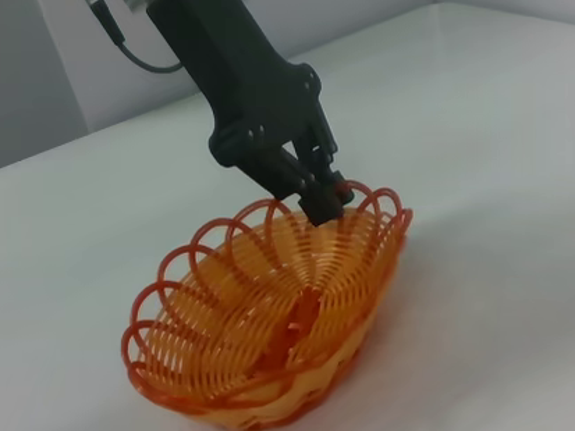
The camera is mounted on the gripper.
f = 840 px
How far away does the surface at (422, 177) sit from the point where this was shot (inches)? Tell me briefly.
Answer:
Looking through the camera, the surface at (422, 177) is about 21.5 in away.
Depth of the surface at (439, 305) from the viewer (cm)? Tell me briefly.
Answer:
Seen from the camera, the surface at (439, 305) lies at a depth of 41.4 cm.
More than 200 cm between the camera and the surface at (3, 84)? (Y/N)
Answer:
N.
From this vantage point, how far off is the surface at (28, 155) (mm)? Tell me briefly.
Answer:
Looking through the camera, the surface at (28, 155) is about 1162 mm away.
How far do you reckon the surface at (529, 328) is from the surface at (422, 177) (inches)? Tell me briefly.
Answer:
A string stretched from the surface at (529, 328) to the surface at (422, 177) would measure 7.2 in.
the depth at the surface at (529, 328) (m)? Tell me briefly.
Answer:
The surface at (529, 328) is at a depth of 0.380 m.
